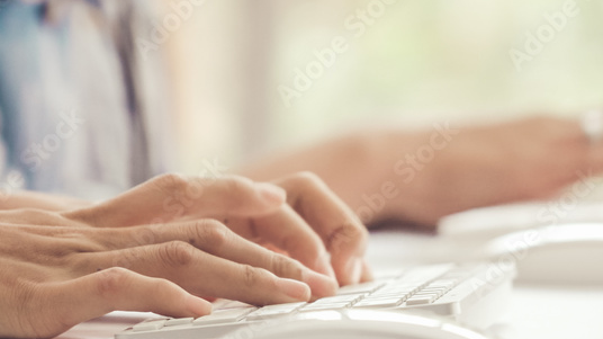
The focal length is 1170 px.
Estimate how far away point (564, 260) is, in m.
0.573
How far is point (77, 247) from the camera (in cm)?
45.4
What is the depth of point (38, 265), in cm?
44.2
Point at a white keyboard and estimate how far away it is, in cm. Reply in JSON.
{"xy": [383, 293], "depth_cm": 42.9}
